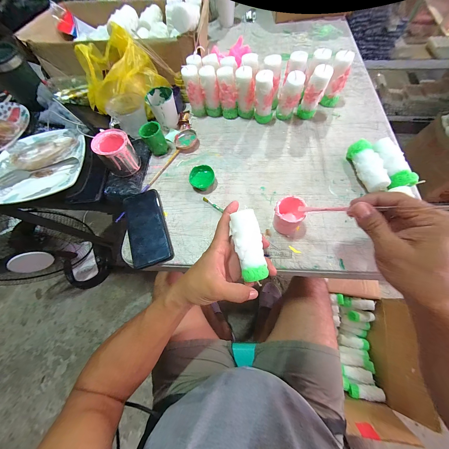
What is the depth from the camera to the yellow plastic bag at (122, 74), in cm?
48.8
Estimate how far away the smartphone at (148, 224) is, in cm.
39.6
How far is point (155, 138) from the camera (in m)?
0.440
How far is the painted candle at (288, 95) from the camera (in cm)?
44.7
